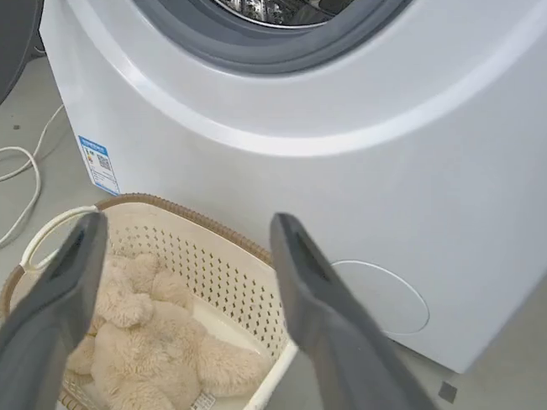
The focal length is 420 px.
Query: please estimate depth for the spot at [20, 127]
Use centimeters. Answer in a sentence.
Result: The spot at [20, 127] is at a depth of 89.6 centimeters.
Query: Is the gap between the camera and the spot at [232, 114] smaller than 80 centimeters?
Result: Yes.
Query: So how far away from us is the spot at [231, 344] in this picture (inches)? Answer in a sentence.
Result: Relative to the camera, the spot at [231, 344] sits at a depth of 18.7 inches.
